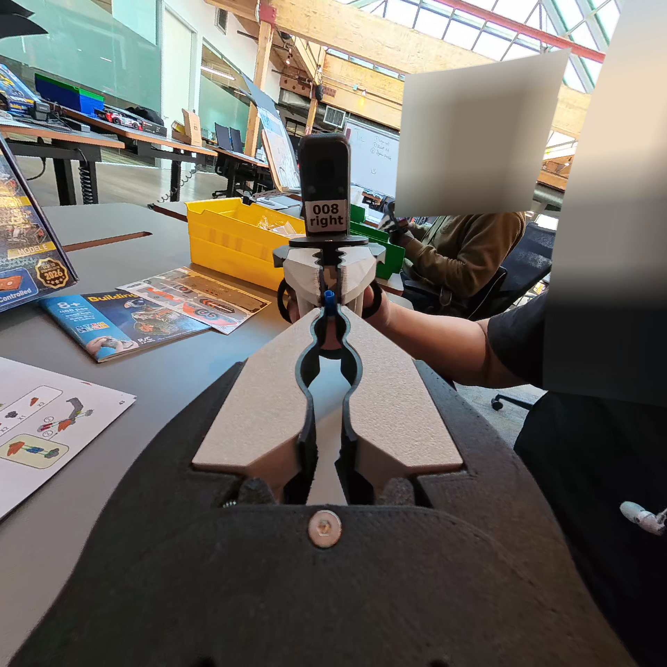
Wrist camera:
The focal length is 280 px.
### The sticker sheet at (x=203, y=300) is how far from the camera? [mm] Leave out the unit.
409

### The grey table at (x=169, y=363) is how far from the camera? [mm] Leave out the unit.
288

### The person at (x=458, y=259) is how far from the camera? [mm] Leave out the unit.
1040

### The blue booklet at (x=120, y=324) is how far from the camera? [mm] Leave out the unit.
310

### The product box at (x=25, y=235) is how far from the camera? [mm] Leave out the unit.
269

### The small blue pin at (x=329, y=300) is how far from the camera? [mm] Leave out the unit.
142

